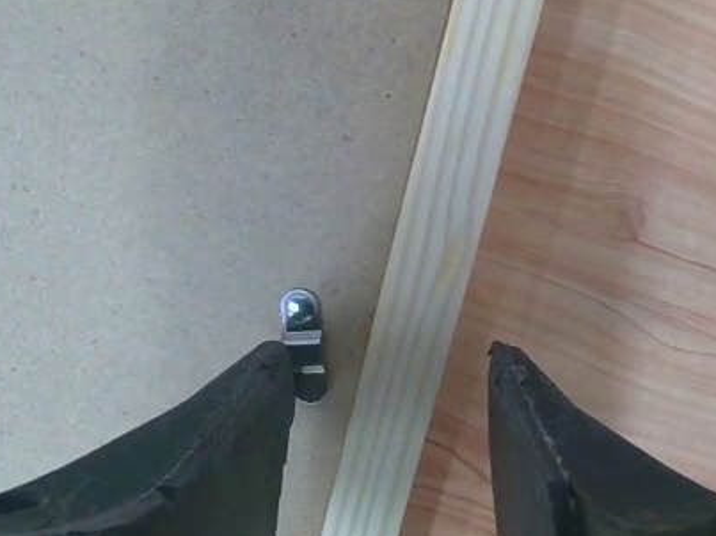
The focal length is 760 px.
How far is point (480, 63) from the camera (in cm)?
13.1
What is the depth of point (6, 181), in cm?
15.5
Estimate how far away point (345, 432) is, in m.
0.159
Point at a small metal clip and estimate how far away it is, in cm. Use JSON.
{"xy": [297, 306], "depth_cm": 15.3}
